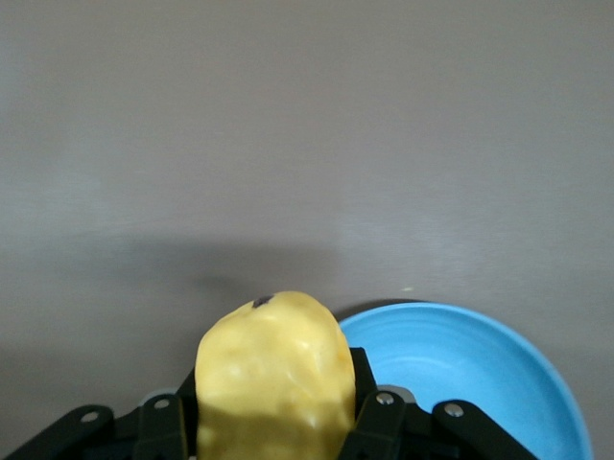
Could you check if the light-blue plate near (470, 374) is closer to the camera than 40cm?
[A] No
[B] Yes
[B]
Range to the potato near (273, 374)?
[A] 31.3cm
[B] 19.8cm
[C] 12.6cm
[C]
Estimate the distance between the camera and the point at (175, 346).
[A] 9.3cm
[B] 15.5cm
[C] 25.9cm
[D] 5.5cm
[C]
the point at (123, 151) or the point at (123, 424) nearer to camera
[A] the point at (123, 151)
[B] the point at (123, 424)
[B]
Give me the range from the camera to the point at (44, 328).
[A] 40.2cm
[B] 26.5cm
[B]
